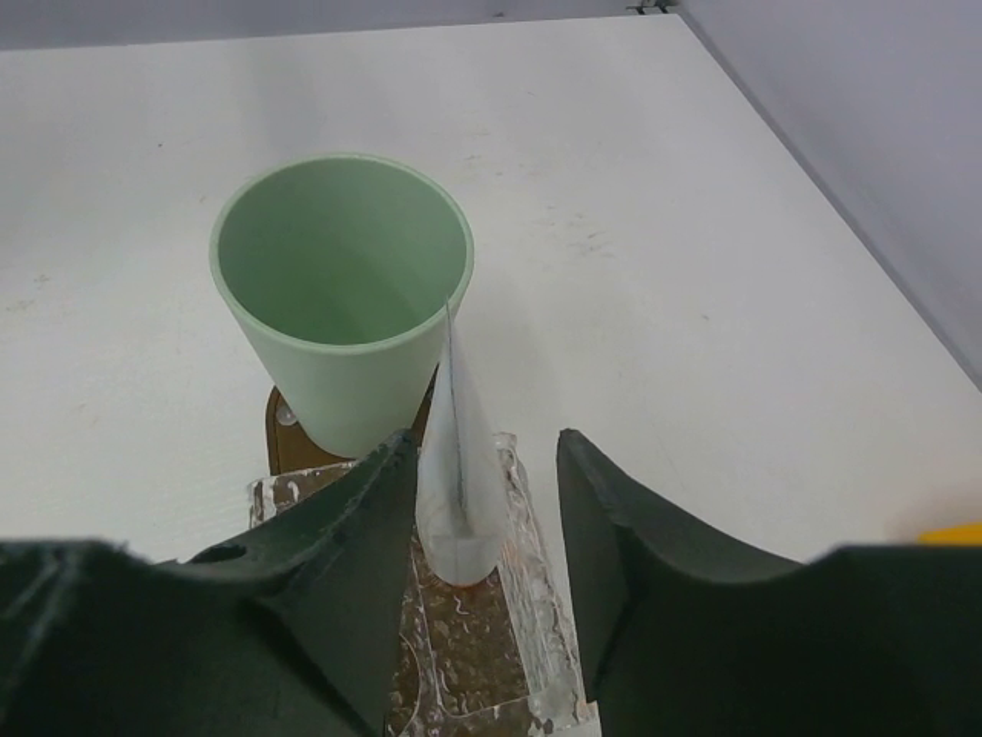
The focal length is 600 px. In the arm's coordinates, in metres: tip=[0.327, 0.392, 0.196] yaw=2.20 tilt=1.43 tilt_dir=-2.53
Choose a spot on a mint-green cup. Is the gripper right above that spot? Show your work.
Mint-green cup: at (342, 252)
Spot straight below the gripper: (434, 587)
Error right in the picture ≈ -0.054 m
Error up in the picture ≈ 0.115 m
Picture right, in the arm's axes = (cos(yaw), sin(yaw)) = (cos(2.20), sin(2.20)) = (-0.589, 0.808)
Picture up, in the arm's axes = (-sin(yaw), cos(yaw)) = (-0.808, -0.589)
Move = error right * picture right + error up * picture up = -0.054 * (-0.589, 0.808) + 0.115 * (-0.808, -0.589) = (-0.061, -0.111) m
Goal = tip + move = (0.327, 0.392) + (-0.061, -0.111) = (0.266, 0.281) m
Length of the move = sqrt((-0.061)^2 + (-0.111)^2) = 0.127 m
Lined up (within 0.02 m)? 0.127 >= 0.02, so no
